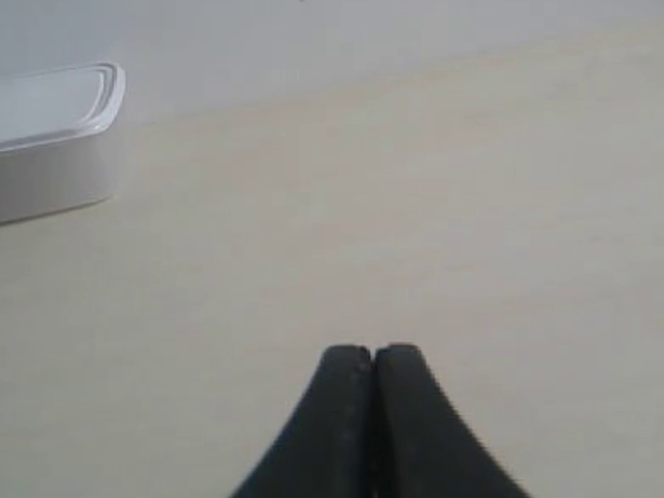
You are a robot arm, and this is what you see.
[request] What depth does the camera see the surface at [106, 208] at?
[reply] approx. 23.0 inches
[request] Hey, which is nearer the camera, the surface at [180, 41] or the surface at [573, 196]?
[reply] the surface at [573, 196]
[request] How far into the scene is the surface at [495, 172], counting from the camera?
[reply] approx. 21.2 inches
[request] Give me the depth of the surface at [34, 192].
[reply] approx. 22.9 inches
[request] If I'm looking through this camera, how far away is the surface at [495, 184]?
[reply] approx. 20.7 inches
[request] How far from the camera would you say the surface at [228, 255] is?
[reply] approx. 20.0 inches
